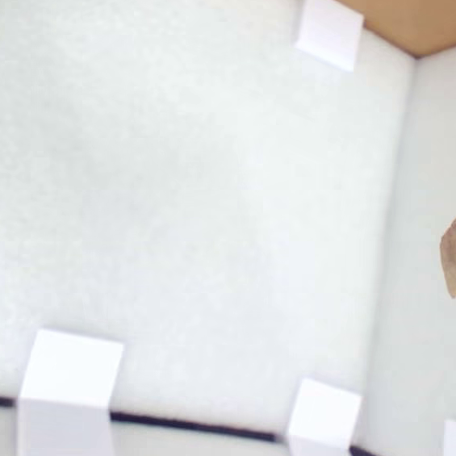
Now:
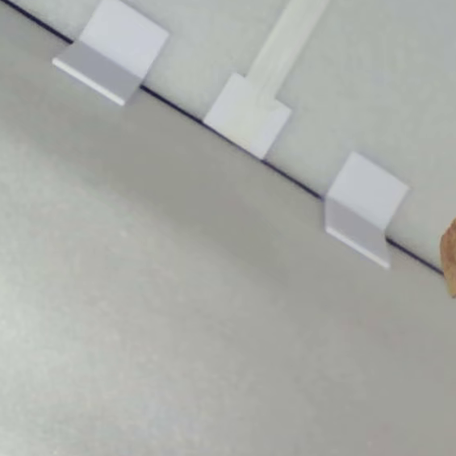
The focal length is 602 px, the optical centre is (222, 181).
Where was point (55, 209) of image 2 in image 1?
out of view
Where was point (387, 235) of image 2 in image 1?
[108, 406]
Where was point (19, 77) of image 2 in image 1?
out of view
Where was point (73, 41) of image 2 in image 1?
out of view
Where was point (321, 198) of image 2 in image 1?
[6, 398]
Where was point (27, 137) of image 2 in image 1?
out of view
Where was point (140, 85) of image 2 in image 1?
out of view
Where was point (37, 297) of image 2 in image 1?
out of view
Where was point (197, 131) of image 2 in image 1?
out of view
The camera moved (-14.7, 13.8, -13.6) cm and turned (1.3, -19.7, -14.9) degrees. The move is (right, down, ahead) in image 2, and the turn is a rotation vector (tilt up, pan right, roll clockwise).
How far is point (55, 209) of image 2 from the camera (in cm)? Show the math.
Same point in image 1: out of view, so can't triangulate
Estimated depth ≈ 48.1 cm
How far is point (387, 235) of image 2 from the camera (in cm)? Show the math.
Same point in image 1: (108, 406)
Lens distortion: small
Without the rotation = (108, 406) rotated by (-1.3, 19.7, 14.9) degrees = (259, 407)
Disparity in y = 407 - 235 = 172 px
Pixels from centre = 407 - 181 = 226 px
Depth = (focal length × move down - pixels from centre × move ahead) / disparity = (602 × 13.8 - 226 × (-13.6)) / 172 = (8307.6 - (-3073.6)) / 172 = 11381.2 / 172 = 66.2 cm
